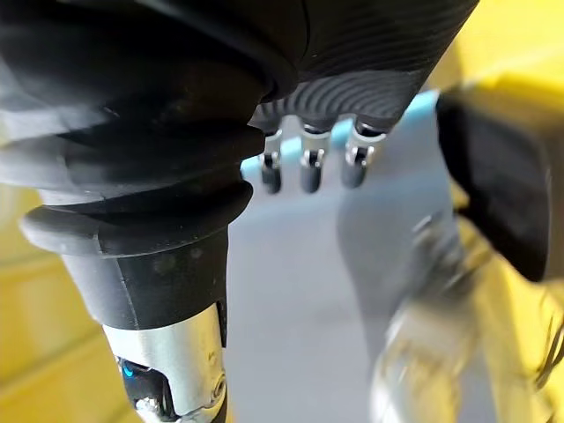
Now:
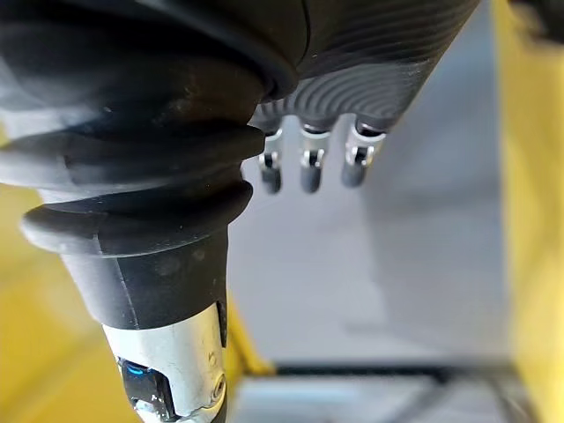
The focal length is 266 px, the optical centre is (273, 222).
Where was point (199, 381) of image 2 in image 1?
on the gripper
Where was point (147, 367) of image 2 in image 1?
on the gripper
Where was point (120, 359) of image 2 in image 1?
on the gripper
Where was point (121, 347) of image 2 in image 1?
on the gripper
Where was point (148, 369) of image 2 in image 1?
on the gripper
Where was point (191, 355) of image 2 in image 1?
on the gripper
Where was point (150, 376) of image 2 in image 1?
on the gripper
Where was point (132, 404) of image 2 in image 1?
on the gripper
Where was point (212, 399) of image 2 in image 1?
on the gripper
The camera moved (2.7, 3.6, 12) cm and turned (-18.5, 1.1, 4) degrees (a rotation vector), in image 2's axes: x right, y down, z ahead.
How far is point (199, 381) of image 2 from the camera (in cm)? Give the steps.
Match in image 1: it moves with the camera, so can't triangulate
Depth by eye ≈ 7.2 cm
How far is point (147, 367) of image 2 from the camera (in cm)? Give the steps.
Match in image 1: it moves with the camera, so can't triangulate
Depth by eye ≈ 6.5 cm
